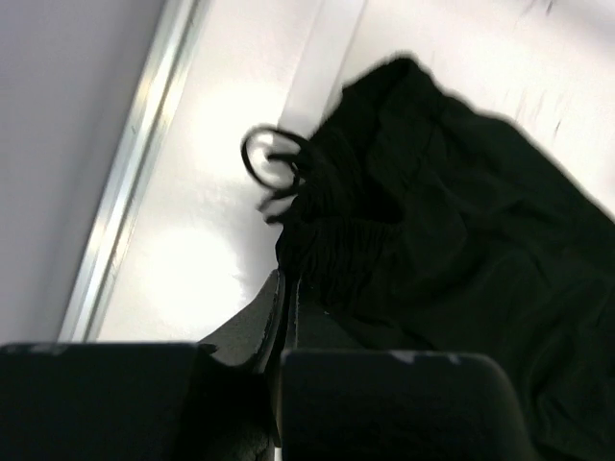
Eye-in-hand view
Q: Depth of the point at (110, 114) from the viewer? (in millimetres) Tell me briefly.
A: 283 millimetres or so.
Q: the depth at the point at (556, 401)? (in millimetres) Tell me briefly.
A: Approximately 296 millimetres.
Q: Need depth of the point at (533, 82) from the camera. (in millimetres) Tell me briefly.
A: Depth: 307 millimetres.
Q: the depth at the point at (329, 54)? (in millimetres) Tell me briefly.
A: Somewhere near 270 millimetres.
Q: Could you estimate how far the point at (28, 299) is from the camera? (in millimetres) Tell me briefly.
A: About 266 millimetres.
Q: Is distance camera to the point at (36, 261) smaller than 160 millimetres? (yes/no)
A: no
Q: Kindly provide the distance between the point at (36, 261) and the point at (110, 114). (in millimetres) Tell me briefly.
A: About 119 millimetres apart.
